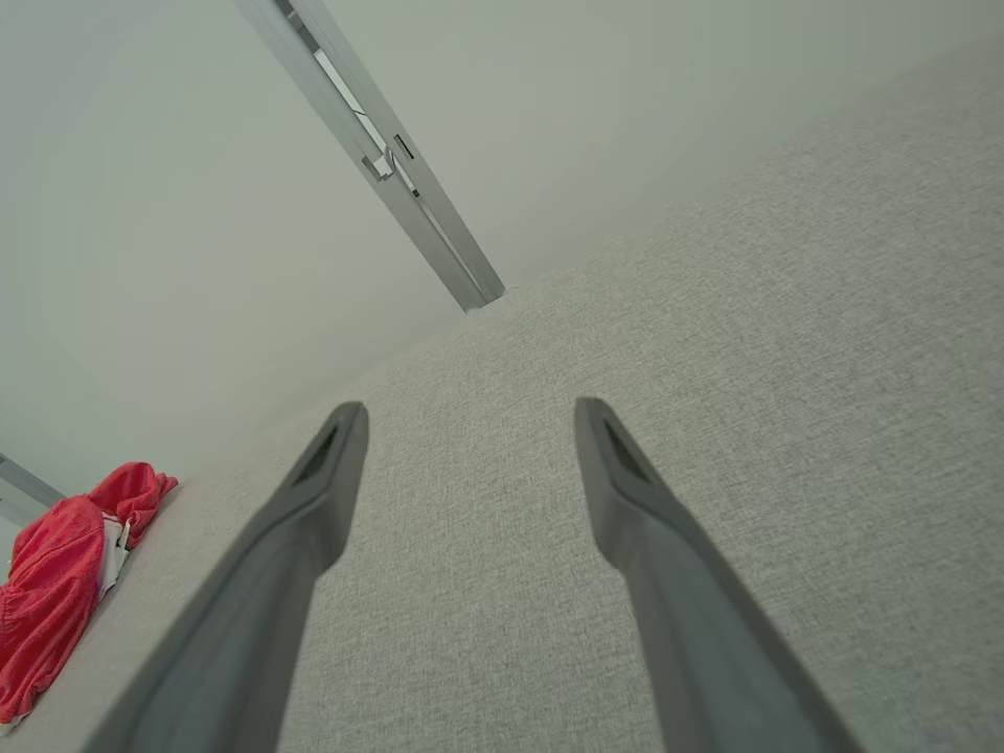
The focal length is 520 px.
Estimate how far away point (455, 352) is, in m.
0.425
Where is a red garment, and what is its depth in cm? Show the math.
Position in the image: (59, 587)
Opposite edges: (10, 566), (90, 617)
Size in pixels = sqrt((90 - 10)^2 + (617 - 566)^2) = 95 px
Physical size ≈ 8.8 cm
Distance = focal length * physical size / size in pixels = 520 * 8.8 / 95 = 48.2 cm
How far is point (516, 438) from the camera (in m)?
0.294
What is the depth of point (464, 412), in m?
0.343
